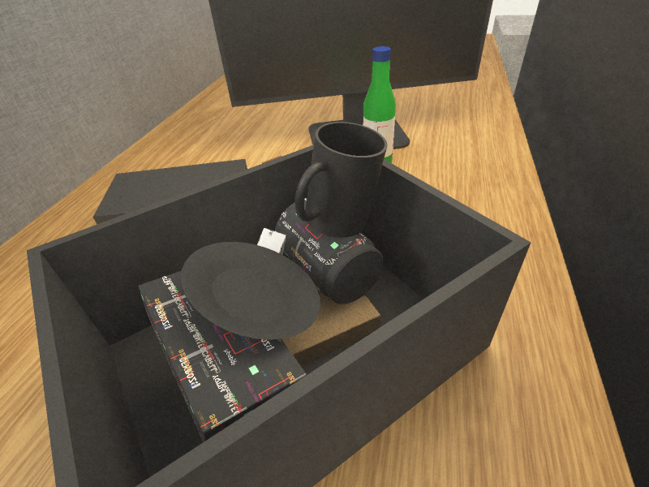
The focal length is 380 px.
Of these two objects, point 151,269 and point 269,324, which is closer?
point 269,324

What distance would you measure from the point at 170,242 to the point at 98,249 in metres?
0.077

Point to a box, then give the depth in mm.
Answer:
(215,359), 329 mm

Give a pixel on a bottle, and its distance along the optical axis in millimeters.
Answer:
(380, 100), 682 millimeters

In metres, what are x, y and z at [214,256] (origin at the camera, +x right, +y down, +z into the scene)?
(-0.115, 0.013, 0.398)

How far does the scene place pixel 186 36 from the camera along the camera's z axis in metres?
1.111

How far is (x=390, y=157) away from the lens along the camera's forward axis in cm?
76.5

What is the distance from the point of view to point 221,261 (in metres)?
0.399

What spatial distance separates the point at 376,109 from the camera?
69.0 centimetres

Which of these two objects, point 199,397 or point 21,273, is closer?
point 199,397

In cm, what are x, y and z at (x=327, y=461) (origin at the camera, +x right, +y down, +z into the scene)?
(0.3, 20.1, 35.1)

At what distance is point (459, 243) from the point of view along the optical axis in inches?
16.56

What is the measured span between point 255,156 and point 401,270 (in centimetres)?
48.6

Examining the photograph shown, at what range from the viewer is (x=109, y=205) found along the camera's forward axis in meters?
0.629

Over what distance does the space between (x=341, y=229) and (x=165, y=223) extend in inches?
8.18

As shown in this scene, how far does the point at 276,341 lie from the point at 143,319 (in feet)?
0.824

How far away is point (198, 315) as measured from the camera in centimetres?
36.3

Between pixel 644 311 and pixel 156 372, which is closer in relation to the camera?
pixel 156 372

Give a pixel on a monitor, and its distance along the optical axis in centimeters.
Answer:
[341, 48], 77.9 centimeters

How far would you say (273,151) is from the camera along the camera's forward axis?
88.4 centimetres

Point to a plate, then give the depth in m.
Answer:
(251, 290), 0.388 m
